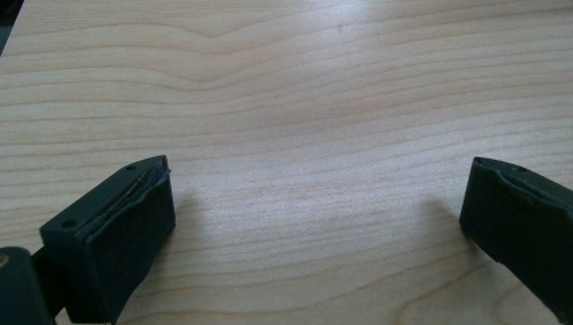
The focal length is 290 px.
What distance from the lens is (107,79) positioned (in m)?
0.122

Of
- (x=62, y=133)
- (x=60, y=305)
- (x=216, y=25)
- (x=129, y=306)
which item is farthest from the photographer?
(x=216, y=25)

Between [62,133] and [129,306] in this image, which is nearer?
[129,306]

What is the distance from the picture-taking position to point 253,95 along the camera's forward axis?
0.390 feet

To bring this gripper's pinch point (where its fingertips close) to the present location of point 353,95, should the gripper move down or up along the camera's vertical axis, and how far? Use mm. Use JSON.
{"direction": "up", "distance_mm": 35}

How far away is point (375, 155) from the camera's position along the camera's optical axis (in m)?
0.108

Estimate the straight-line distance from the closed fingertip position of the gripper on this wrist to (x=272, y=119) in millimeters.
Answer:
28

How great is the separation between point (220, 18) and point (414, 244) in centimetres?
12.5

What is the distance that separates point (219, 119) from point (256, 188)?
32 mm

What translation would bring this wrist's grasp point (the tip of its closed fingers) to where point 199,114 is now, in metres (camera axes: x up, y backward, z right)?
(0.026, -0.002, -0.044)

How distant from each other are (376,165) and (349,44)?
0.193 ft

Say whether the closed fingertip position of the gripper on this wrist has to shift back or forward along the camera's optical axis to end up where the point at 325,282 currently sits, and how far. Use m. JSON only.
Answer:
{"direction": "back", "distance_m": 0.023}

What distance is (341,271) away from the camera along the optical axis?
0.302 ft

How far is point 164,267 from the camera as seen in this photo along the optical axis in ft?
0.304

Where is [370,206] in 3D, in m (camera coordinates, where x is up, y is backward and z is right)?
(-0.015, -0.100, 0.029)

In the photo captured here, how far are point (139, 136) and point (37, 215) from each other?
0.043 metres

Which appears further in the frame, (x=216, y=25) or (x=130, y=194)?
(x=216, y=25)

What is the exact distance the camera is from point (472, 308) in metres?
0.087

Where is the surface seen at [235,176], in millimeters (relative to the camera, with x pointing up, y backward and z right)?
(-5, -105, -18)

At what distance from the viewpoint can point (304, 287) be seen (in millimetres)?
90

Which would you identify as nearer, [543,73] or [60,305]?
[60,305]

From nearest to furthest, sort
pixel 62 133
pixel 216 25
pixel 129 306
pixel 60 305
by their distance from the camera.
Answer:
pixel 60 305
pixel 129 306
pixel 62 133
pixel 216 25

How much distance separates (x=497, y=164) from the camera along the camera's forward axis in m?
0.076

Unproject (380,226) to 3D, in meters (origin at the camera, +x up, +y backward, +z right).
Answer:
(-0.021, -0.098, 0.031)

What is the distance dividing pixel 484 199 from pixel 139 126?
0.384 feet

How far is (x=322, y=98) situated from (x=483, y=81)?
68 millimetres

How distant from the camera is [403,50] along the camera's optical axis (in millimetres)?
128
